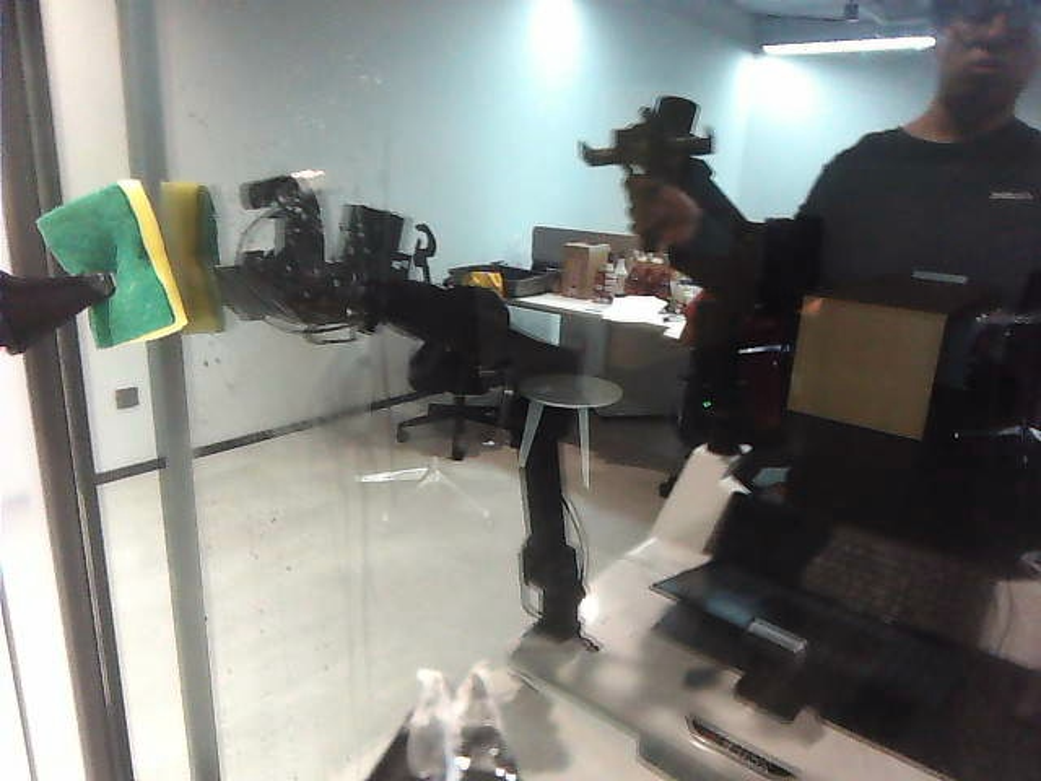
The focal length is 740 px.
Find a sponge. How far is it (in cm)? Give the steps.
Position in the image: (103, 231)
Endpoints: (86, 196), (143, 338)
Apparent size = √((143 − 86)² + (338 − 196)²) = 153 px
Physical size ≈ 10.3 cm
Depth = focal length × physical size ÷ apparent size = 740 × 10.3 ÷ 153 = 49.8 cm
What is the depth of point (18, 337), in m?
0.478
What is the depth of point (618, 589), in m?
1.253
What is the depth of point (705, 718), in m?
0.976
